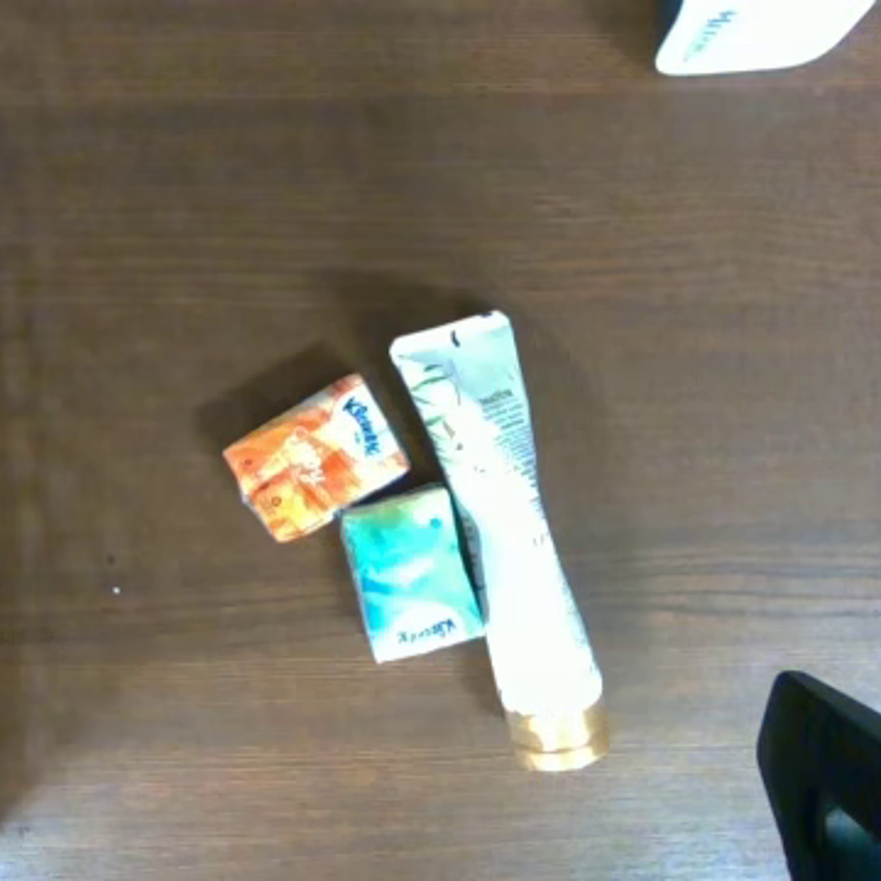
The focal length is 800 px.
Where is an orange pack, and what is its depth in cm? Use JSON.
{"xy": [321, 453], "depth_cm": 37.3}
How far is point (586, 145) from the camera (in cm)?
39.8
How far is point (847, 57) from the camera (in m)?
0.402
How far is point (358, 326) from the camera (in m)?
0.397
